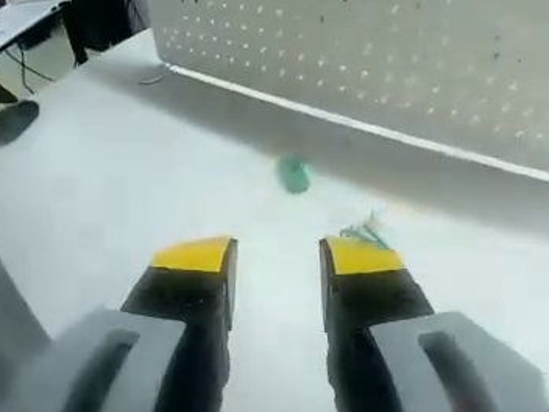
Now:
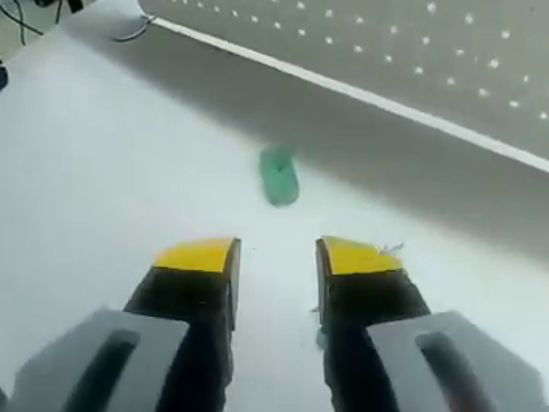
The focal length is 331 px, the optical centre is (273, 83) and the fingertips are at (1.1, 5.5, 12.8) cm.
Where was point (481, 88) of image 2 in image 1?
[445, 110]
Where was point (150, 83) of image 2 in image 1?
[180, 117]
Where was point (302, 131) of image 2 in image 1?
[307, 146]
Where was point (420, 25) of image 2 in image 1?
[395, 70]
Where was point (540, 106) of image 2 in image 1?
[494, 120]
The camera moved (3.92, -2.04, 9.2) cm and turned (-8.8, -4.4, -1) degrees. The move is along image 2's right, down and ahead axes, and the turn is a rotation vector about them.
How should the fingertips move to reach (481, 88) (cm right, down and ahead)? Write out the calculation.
In image 1: (445, 110)
Lens distortion: too large to triangulate
Depth: about 20.0 cm
Right of the camera: about 14.6 cm
Down from the camera: about 0.3 cm
From the fingertips = (right, down, depth) - fingertips = (14.6, 0.3, 20.0) - (1.1, 5.5, 12.8) = (13.5, -5.2, 7.2) cm
Between the fingers? no
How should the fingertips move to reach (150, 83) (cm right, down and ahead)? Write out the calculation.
In image 1: (180, 117)
Lens distortion: small
With the camera's turn undone = (180, 117) rotated by (8.8, 4.4, 1) degrees = (207, 64)
Shift in x = 207 - 150 = 57 px
Pixels from centre = 207 - 273 = -66 px
Depth = (focal length * move right - pixels from centre * move ahead) / shift = (331 * 3.92 - (-66) * 9.2) / 57 = (1297.52 - (-607.2)) / 57 = 1904.72 / 57 = 33.4 cm
Right of the camera: about -13.1 cm
Down from the camera: about 0.0 cm
From the fingertips = (right, down, depth) - fingertips = (-13.1, 0.0, 33.4) - (1.1, 5.5, 12.8) = (-14.2, -5.5, 20.6) cm
Between the fingers? no
